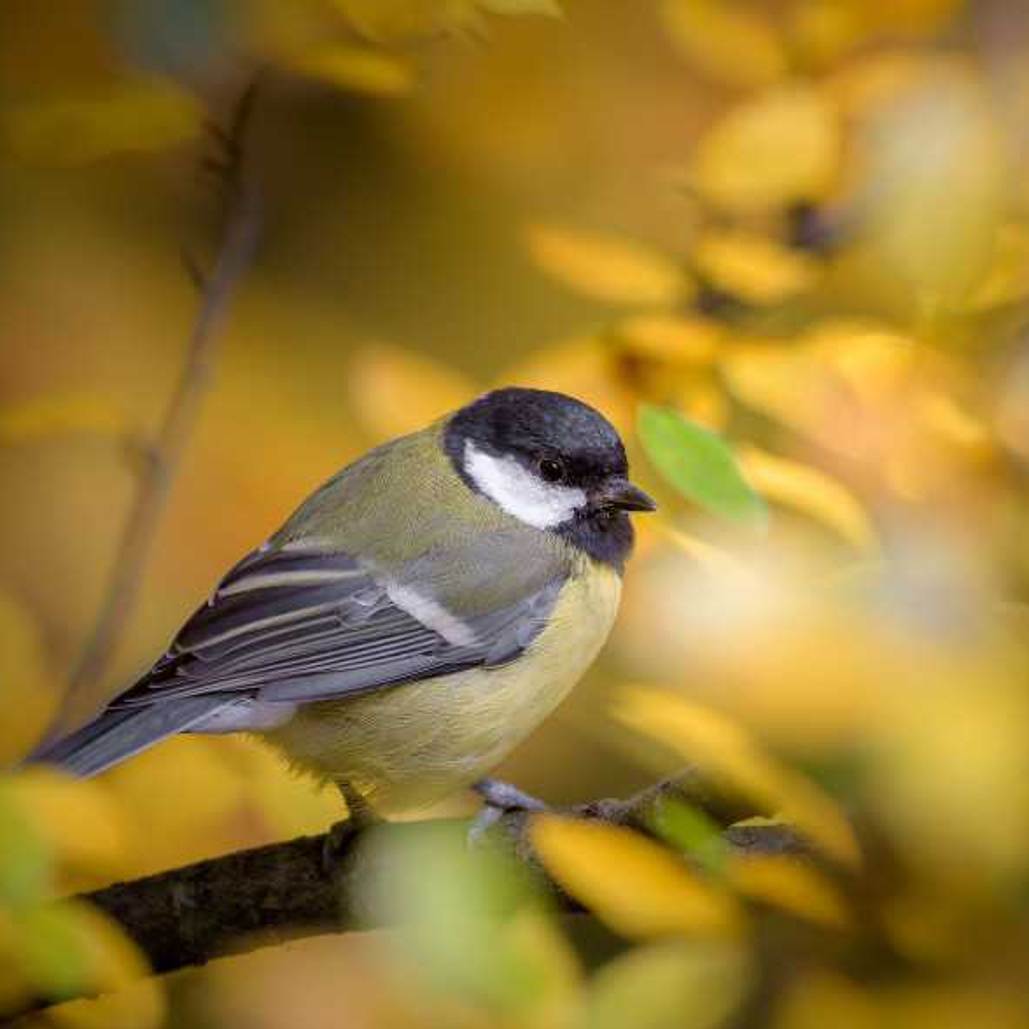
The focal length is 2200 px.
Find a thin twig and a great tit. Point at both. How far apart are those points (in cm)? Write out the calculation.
Thin twig: at (177, 410), depth ≈ 42.1 cm
Great tit: at (405, 609), depth ≈ 42.8 cm
Offset across the image ≈ 5.8 cm
Depth offset = 42.8 − 42.1 = 0.7 cm
Total distance = √(offset across the image² + depth offset²) = √(5.8² + 0.7²) = 5.8 cm
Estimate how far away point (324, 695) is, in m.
0.411
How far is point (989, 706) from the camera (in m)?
0.341
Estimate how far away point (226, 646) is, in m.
0.412
